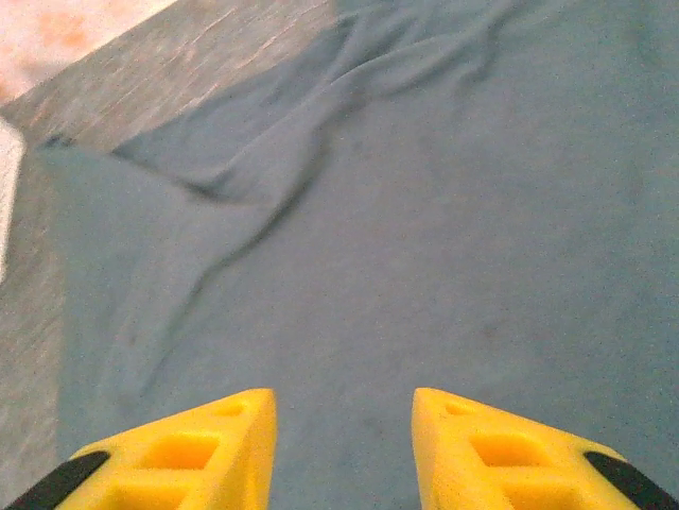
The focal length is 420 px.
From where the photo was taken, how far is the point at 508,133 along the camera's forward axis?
28.6 centimetres

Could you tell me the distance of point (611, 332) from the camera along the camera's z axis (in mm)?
236

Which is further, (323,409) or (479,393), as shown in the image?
(323,409)

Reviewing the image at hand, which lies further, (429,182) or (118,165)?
(118,165)

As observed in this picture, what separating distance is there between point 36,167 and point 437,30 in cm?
47.3

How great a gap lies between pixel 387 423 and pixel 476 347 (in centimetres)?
7.6

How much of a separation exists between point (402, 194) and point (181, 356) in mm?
223

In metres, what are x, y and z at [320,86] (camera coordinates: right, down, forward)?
(-0.020, -0.142, 0.356)

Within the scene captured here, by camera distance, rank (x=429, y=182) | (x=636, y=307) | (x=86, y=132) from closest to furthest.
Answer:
(x=636, y=307) < (x=429, y=182) < (x=86, y=132)

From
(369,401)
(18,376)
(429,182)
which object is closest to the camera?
(369,401)

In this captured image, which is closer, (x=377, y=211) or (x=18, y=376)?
(x=377, y=211)

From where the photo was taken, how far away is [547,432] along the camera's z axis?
0.230 ft

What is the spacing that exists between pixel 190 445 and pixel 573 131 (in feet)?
0.948

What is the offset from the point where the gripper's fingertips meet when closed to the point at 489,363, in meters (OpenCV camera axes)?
(0.090, 0.034, 0.163)

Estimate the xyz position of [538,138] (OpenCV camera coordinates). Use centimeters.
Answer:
(13.1, -7.6, 27.7)

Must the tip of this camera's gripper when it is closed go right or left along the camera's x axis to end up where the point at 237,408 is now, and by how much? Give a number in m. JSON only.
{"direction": "left", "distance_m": 0.021}

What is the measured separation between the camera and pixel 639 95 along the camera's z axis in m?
0.260

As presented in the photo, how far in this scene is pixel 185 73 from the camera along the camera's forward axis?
42.7 centimetres

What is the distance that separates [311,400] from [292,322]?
58 millimetres

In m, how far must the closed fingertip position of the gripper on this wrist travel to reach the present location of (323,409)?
0.209

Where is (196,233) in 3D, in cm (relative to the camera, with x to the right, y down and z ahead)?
(-13.1, -1.6, 37.0)

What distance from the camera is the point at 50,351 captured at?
1.333 ft

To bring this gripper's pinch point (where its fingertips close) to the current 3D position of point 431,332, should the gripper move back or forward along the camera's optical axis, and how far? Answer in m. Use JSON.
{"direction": "forward", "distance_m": 0.181}

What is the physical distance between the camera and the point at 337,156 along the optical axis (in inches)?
13.12

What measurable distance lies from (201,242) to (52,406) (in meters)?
0.215

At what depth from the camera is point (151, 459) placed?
0.217 ft

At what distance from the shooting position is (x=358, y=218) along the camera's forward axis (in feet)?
1.029
